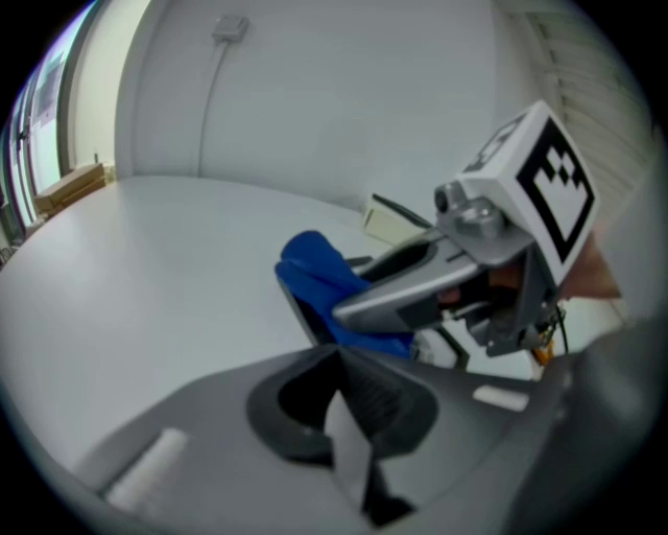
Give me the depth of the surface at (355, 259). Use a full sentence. In this image, the depth of the surface at (355, 259) is roughly 22.4 centimetres.
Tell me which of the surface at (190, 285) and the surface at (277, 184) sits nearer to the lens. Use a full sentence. Between the surface at (277, 184) and the surface at (190, 285), the nearer to the camera turns out to be the surface at (190, 285).
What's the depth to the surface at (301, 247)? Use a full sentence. The surface at (301, 247) appears at a camera distance of 12.6 centimetres.
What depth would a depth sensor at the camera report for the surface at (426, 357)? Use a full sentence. In camera coordinates, the surface at (426, 357) has a depth of 13.1 centimetres.
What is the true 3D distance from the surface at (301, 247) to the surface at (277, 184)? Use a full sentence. Going straight from the surface at (301, 247) to the surface at (277, 184) covers 47.6 centimetres.
